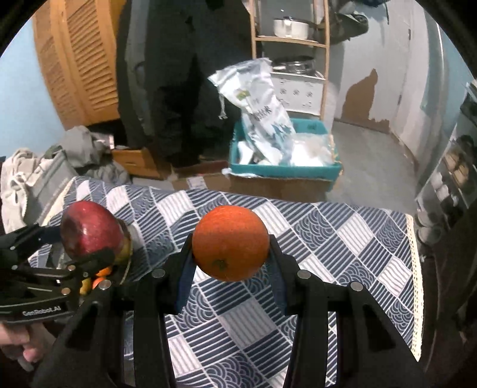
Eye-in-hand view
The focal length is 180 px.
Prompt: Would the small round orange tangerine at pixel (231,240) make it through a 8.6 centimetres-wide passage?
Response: yes

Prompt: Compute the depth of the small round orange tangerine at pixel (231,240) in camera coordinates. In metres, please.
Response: Looks like 0.089 metres.

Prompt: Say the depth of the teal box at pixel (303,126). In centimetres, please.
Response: 66.0 centimetres or so.

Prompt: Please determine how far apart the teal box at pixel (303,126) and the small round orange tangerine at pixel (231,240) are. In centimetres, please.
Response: About 70.4 centimetres, straight-line.

